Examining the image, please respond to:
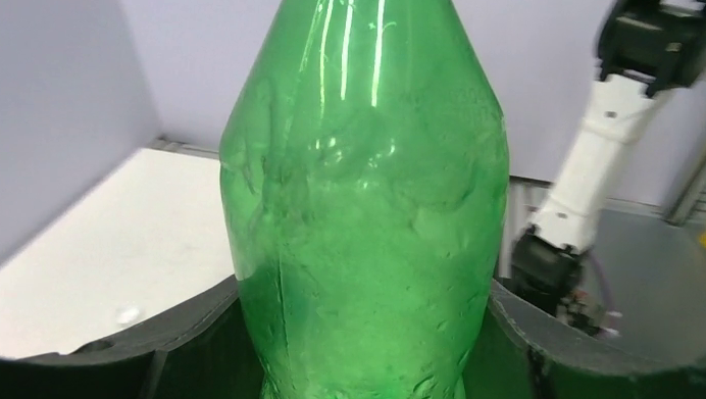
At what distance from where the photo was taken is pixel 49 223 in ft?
2.498

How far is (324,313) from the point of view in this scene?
0.277ft

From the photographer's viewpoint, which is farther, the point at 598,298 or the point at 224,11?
the point at 224,11

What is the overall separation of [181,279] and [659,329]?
0.684 m

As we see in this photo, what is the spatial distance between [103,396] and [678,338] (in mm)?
712

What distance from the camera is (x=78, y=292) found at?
646mm

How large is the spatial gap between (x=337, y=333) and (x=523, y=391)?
1.40 inches

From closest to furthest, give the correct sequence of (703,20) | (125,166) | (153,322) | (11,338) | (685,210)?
1. (153,322)
2. (703,20)
3. (11,338)
4. (685,210)
5. (125,166)

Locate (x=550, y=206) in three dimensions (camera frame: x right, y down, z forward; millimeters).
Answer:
(227, 8, 491)

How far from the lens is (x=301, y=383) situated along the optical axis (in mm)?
95

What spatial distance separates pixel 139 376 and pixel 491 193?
0.066m

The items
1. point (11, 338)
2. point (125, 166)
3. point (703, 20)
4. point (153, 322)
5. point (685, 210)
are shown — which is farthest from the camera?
point (125, 166)

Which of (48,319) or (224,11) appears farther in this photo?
(224,11)

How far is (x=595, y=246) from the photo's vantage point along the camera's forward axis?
0.697 m

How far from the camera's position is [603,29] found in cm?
41.1

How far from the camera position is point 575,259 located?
487 mm

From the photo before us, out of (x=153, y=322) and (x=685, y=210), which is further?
(x=685, y=210)

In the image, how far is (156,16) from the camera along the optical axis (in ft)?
2.767

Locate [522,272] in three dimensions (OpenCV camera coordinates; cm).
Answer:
(21.0, 9.1, 53.0)

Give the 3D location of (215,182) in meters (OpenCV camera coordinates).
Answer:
(-0.255, -0.032, 0.846)

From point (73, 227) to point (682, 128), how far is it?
3.316ft

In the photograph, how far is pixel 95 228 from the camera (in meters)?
0.750

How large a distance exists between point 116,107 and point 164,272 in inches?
15.16
